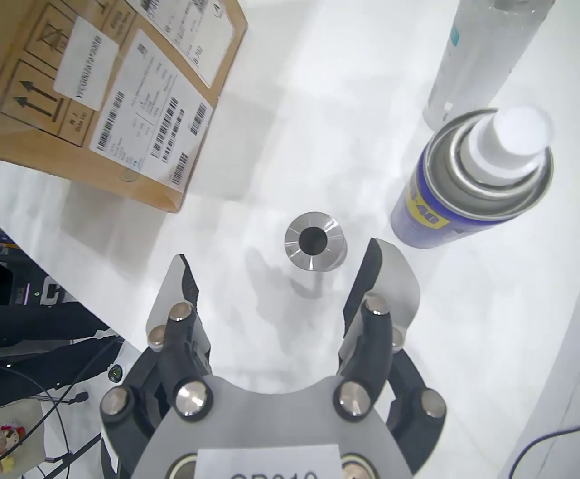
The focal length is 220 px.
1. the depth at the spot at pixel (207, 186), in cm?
24
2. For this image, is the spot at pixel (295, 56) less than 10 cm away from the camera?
No
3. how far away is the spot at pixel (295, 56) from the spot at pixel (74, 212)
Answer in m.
0.38
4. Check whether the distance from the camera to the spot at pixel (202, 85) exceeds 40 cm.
No
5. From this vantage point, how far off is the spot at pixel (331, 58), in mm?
199
